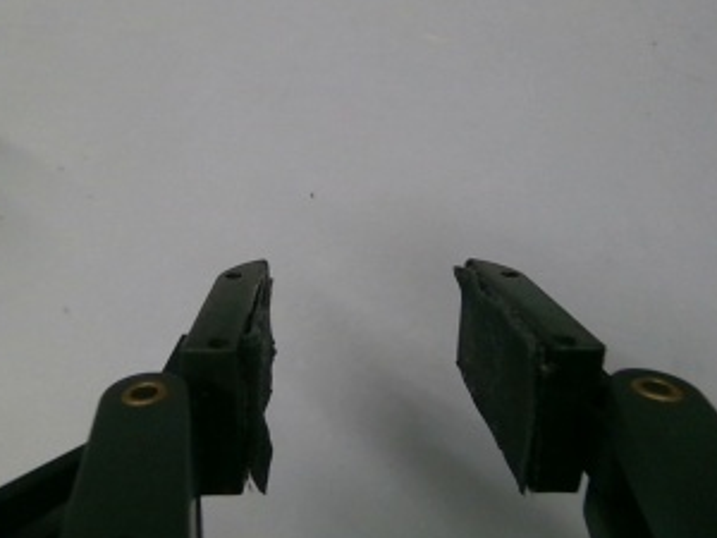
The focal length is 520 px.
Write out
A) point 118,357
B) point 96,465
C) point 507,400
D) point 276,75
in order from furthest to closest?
point 276,75, point 118,357, point 507,400, point 96,465

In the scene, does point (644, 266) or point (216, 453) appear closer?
point (216, 453)

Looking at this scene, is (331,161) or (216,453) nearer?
(216,453)

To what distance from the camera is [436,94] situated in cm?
20.0

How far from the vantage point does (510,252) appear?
164 millimetres

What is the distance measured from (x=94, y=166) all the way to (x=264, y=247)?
3.22 inches

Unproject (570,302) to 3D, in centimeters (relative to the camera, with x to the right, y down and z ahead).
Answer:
(6.1, 1.0, 15.5)

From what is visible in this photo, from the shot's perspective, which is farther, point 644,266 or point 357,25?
point 357,25

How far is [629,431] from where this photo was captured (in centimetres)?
6.3

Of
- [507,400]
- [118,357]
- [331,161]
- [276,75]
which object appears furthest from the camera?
[276,75]

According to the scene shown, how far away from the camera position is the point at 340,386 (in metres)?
0.146

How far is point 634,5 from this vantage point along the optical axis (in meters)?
0.218

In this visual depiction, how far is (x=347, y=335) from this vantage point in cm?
15.3

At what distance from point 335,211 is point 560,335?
112 mm

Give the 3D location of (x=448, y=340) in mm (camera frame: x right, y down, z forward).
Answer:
(25, 20, 151)

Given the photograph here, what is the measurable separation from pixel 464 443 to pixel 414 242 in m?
0.063

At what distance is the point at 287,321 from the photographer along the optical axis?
157 mm

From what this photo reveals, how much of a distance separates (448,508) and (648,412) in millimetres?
77

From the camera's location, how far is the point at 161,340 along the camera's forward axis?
0.156 metres

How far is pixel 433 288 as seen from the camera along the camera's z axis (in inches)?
6.27

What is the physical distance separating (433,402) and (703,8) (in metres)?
0.197

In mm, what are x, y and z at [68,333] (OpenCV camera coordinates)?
(-92, 21, 159)

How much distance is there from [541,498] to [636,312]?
0.196ft
